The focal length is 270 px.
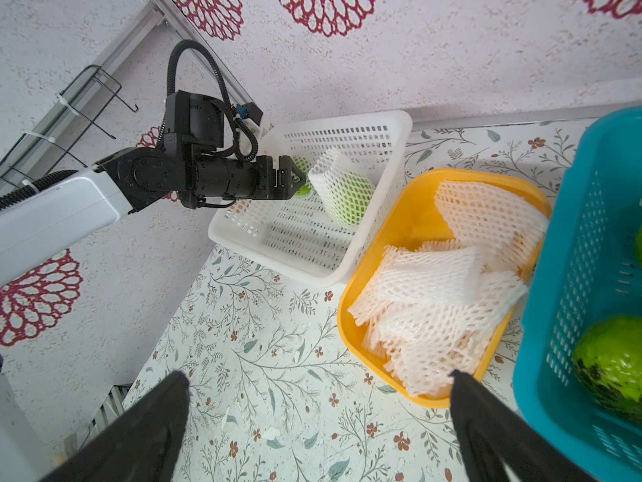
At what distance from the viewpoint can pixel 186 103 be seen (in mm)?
332

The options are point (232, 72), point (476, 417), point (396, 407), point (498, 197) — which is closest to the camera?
point (476, 417)

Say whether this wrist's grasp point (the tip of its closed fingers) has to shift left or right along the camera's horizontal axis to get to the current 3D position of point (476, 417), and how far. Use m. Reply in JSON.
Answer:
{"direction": "right", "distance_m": 0.047}

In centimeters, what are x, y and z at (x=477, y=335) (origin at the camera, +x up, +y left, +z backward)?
(-7.8, -13.9, -24.0)

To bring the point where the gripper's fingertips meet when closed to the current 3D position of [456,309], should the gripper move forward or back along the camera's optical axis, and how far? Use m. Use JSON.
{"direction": "forward", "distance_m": 0.164}

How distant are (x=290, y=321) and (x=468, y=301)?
0.294 meters

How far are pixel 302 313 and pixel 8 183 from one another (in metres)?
0.539

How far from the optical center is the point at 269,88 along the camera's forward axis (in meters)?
0.668

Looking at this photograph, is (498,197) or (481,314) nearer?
(481,314)

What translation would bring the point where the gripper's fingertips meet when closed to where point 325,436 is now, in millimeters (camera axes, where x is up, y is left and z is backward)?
(-180, -5, -247)

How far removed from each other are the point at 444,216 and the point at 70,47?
712mm

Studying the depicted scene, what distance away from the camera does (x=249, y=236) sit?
58.2 cm

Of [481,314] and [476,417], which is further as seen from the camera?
[481,314]

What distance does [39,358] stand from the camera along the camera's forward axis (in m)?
0.546

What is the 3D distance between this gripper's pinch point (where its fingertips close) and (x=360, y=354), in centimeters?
21.9

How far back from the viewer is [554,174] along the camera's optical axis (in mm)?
336

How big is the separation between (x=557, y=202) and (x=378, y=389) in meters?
0.263

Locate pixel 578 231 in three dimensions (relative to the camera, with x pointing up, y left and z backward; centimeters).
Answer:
(0.8, -21.0, -22.0)

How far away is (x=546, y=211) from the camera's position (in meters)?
0.262

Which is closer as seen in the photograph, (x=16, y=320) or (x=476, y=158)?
(x=476, y=158)

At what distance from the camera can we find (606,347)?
19.9 centimetres

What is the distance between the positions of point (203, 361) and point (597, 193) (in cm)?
61.0

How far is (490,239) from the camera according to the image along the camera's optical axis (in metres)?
0.272

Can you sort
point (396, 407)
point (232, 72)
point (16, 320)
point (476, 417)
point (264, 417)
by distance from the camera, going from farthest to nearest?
point (232, 72), point (16, 320), point (264, 417), point (396, 407), point (476, 417)

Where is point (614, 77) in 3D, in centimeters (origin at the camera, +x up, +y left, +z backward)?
(19.5, -37.6, -34.0)

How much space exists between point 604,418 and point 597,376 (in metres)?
0.047

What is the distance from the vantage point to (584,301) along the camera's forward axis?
25.0 cm
